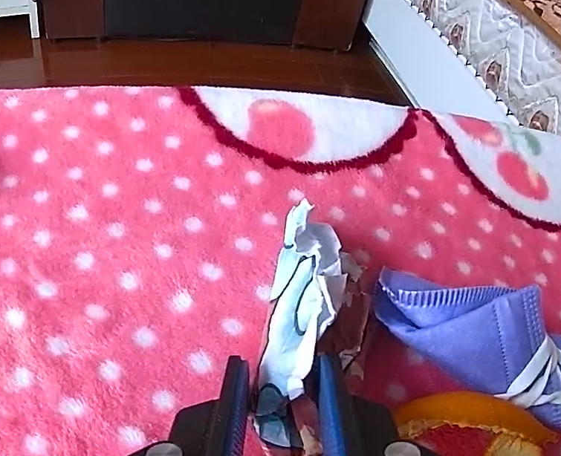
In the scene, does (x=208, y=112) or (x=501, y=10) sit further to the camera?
(x=501, y=10)

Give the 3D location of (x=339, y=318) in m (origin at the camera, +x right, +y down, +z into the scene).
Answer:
(0.016, 0.025, 0.126)

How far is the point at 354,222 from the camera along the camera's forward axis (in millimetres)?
178

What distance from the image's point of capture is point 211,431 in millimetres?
85

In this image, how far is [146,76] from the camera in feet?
3.53

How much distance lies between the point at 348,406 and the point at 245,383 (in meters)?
0.03

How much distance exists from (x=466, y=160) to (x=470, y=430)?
134 millimetres

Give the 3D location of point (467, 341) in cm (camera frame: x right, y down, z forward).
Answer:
(5.5, 3.3, 12.4)

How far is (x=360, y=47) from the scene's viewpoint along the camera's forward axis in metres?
1.32

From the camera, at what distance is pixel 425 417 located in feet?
0.38

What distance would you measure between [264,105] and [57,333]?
0.13 m

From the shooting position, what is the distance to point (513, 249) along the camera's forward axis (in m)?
0.19

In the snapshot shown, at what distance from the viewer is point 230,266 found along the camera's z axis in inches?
6.05

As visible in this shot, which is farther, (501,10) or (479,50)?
(479,50)

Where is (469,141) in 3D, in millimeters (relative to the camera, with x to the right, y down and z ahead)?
(97, -45, 218)

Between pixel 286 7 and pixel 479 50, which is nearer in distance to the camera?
pixel 479 50

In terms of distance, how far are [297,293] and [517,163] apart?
16.6 cm

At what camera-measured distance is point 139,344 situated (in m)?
0.13

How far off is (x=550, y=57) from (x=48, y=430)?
75.2 centimetres

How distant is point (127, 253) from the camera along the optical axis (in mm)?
149

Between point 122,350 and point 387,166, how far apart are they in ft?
0.45

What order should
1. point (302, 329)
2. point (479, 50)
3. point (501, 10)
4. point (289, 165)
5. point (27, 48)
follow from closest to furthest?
1. point (302, 329)
2. point (289, 165)
3. point (501, 10)
4. point (479, 50)
5. point (27, 48)

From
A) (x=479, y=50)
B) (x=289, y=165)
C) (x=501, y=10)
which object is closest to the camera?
(x=289, y=165)
